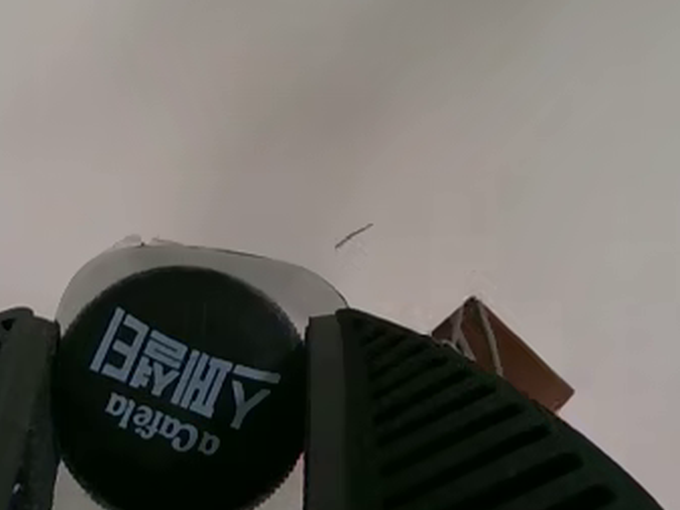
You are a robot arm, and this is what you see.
Prompt: Which is at less depth: the black cap located at (180, 398) or the point at (362, 89)?
Response: The black cap located at (180, 398).

Prompt: Compute the depth of the point at (105, 363) in camera coordinates. In meters, please.
Response: 0.112 m.

Prompt: Using depth, how far is the point at (105, 363) from the black cap located at (180, 398) in meters?
Response: 0.012 m.

Prompt: How far away does the point at (600, 313) sit from the point where this was shot in meters?
Response: 0.365 m.

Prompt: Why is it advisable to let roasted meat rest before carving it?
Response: Resting allows the meat to retain more of its juices when it is carved.

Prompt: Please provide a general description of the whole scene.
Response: A dark gripper with a ribbed finger is positioned around a round black lid bearing white lettering, which appears upside down. A brown object with a light-coloured string lies partly hidden behind the right finger. The background is a plain, pale surface with a small dark mark on it.

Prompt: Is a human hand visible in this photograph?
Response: No, none is visible.

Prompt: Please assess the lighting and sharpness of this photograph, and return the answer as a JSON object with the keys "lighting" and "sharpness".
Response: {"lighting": "dim and uneven", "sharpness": "somewhat soft"}

